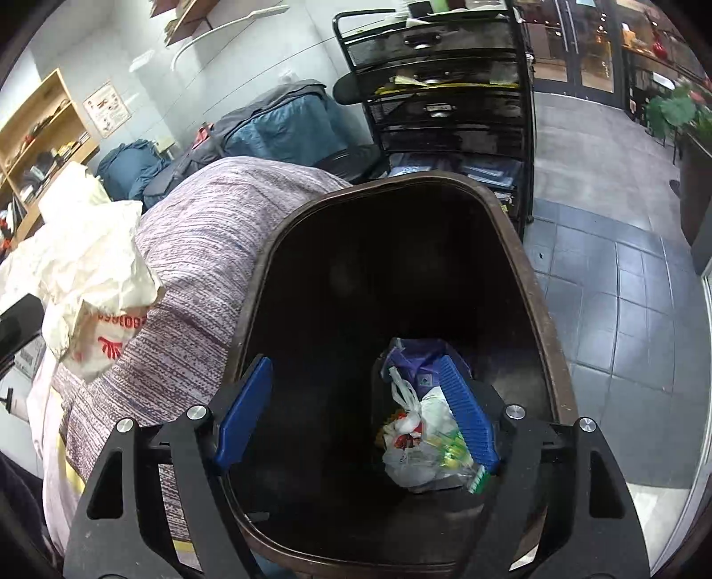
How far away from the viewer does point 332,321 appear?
32.5 centimetres

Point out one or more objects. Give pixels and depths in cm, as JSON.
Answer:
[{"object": "white plastic bag", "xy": [414, 441], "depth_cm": 28.6}, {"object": "purple pack", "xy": [418, 361], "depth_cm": 37.9}, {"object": "green-edged snack wrapper", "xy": [454, 450], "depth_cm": 28.2}]

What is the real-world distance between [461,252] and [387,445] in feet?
0.791

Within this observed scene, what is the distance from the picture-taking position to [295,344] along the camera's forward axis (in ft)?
0.820

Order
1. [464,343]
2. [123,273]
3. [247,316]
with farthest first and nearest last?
[464,343], [247,316], [123,273]

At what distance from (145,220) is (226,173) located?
266 millimetres

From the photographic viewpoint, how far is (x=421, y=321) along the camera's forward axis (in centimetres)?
40.2

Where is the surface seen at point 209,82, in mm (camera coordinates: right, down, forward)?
(-1013, -1403, 1269)

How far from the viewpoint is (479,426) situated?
0.235 feet

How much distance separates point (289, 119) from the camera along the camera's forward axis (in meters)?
0.817

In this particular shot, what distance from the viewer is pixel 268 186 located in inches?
11.47

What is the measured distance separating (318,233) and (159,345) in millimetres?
184

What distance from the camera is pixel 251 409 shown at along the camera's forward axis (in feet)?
0.282

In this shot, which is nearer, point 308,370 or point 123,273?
point 123,273

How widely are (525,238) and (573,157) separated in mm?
1026

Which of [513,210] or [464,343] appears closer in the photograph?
[464,343]

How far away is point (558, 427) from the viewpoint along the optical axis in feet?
0.205

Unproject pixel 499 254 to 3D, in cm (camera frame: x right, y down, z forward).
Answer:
(10.1, -2.4, 17.5)
